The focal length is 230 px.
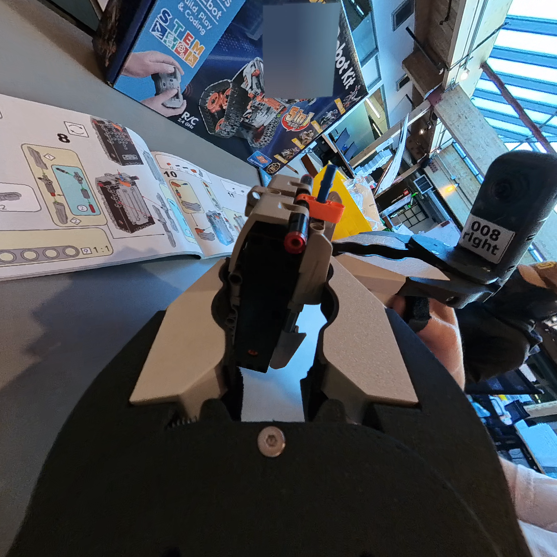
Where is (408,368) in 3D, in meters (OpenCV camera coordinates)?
(0.038, 0.027, 0.069)

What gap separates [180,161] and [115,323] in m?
0.194

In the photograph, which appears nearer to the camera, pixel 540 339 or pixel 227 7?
pixel 227 7

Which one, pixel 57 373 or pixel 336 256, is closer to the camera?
pixel 57 373

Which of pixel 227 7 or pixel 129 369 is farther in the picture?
pixel 227 7

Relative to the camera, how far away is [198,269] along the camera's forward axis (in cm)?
21.0

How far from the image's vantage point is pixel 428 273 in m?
0.167

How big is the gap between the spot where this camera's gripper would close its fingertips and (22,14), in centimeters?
30.3

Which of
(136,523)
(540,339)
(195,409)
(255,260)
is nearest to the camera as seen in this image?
(136,523)

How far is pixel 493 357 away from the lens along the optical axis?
0.953 m

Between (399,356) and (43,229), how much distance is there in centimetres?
18.4

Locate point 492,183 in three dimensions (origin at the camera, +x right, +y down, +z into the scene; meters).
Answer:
(0.165, -0.073, 0.180)

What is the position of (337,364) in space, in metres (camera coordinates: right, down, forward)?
(0.018, 0.026, 0.070)

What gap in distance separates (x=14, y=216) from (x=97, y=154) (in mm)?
73

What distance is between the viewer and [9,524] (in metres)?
0.082

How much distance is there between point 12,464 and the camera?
0.088 meters

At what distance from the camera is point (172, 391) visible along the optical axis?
6.4cm

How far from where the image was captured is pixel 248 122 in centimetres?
34.8

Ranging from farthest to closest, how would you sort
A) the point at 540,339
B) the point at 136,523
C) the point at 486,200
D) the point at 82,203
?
the point at 540,339 → the point at 486,200 → the point at 82,203 → the point at 136,523

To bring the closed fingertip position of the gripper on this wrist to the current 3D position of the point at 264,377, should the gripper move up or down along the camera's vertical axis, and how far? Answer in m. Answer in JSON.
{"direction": "down", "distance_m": 0.103}

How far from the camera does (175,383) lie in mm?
66

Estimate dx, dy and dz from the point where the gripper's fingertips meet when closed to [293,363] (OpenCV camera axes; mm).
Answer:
(16, 104, 96)

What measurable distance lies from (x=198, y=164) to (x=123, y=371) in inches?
11.62

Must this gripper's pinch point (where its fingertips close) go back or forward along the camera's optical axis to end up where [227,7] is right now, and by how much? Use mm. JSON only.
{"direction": "forward", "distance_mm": 68}

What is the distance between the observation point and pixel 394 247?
0.624 ft

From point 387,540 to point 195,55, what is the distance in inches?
14.15

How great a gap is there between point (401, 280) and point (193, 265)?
16.5 centimetres
